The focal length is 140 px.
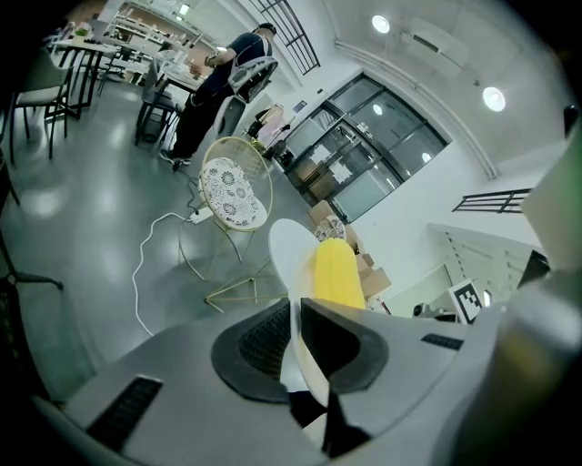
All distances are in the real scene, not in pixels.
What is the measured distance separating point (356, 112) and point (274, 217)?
417.4 centimetres

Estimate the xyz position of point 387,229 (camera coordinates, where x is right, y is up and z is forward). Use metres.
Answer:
(2.566, 0.100, 3.298)

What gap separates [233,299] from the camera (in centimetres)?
82.9

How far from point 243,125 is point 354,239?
193.17 inches

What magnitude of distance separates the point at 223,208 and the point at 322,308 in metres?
0.638

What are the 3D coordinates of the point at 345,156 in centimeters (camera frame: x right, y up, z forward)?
(152.8, 226.5, 358.1)

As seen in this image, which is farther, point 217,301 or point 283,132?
point 283,132

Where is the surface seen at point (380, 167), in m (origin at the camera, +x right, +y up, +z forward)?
(2.467, 1.847, 3.284)

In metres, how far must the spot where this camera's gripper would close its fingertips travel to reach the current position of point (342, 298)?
0.044

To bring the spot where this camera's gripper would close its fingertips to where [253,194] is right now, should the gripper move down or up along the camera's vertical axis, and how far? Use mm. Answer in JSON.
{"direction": "up", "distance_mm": 319}

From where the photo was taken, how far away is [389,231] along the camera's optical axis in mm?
3281

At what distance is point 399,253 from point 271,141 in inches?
194.10

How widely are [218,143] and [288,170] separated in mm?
4008

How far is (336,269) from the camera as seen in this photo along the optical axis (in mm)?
135

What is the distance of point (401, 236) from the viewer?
124.52 inches

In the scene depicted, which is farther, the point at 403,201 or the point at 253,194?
the point at 403,201

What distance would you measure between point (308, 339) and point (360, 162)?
4420mm

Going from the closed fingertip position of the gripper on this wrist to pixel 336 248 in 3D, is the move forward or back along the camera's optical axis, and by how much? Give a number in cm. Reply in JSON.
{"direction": "forward", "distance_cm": 3.5}

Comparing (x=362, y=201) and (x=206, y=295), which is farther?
(x=362, y=201)

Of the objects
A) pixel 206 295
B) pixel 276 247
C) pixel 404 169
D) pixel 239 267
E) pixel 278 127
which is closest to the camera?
pixel 276 247

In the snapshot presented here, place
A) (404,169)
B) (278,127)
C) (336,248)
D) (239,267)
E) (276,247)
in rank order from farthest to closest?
(278,127)
(404,169)
(239,267)
(276,247)
(336,248)

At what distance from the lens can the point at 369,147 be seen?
3.275 meters

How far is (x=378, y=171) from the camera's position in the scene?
10.907 ft

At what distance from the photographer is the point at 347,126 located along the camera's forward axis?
11.031 feet

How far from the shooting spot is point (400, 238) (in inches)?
125.12

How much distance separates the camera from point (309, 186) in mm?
4110

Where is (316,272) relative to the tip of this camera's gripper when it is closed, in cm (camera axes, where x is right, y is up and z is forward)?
(1.7, 1.3, 2.8)
